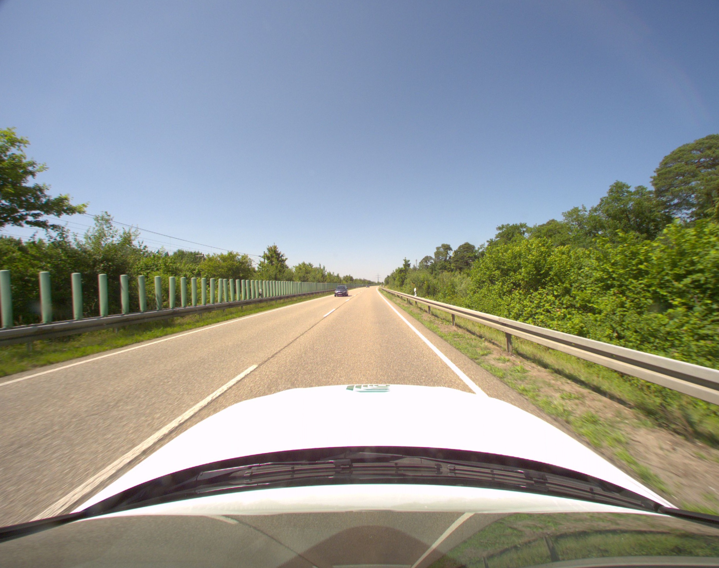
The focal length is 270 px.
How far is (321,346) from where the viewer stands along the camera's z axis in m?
6.81

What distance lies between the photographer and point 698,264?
506 centimetres

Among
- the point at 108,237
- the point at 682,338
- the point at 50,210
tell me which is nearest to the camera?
the point at 682,338

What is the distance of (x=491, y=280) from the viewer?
1371cm

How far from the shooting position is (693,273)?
528 centimetres

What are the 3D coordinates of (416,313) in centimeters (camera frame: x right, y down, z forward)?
(263, 158, 1372)

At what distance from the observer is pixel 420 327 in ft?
31.5

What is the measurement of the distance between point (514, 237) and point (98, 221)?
5220 cm

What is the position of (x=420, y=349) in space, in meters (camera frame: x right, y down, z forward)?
(1.32, 1.55, 6.32)

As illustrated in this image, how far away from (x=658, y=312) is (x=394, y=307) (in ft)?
42.0

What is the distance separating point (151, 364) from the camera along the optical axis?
536 cm

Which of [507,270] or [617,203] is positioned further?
[617,203]

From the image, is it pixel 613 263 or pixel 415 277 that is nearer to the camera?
pixel 613 263

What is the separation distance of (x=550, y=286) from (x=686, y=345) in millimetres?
5205

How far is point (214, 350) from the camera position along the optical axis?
6400 millimetres

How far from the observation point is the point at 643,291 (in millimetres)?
6293

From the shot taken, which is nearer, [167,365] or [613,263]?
[167,365]

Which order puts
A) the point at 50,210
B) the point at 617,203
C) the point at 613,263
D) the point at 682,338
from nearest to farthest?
the point at 682,338 < the point at 613,263 < the point at 50,210 < the point at 617,203

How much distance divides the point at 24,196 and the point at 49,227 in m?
0.97

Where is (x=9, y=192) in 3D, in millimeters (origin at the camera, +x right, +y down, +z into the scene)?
(-9922, -2480, 7516)

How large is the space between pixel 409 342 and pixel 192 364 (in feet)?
16.1

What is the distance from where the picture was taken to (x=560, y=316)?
8229mm

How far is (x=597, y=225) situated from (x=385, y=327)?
136 feet
